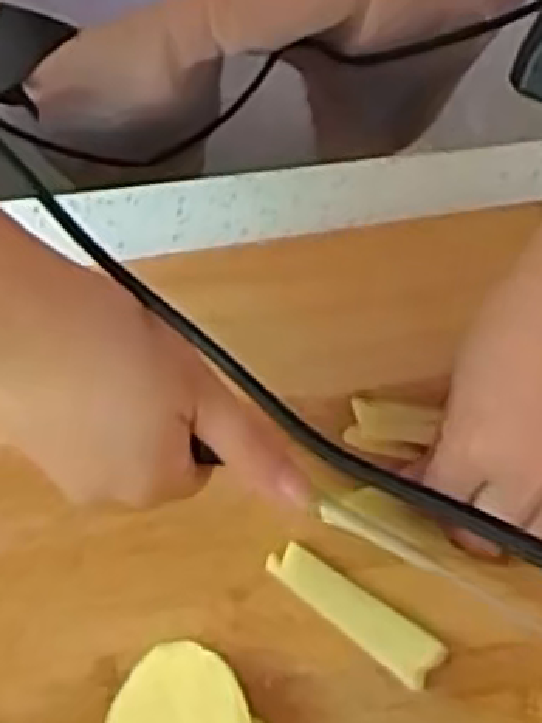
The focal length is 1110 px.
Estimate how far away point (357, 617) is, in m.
0.48
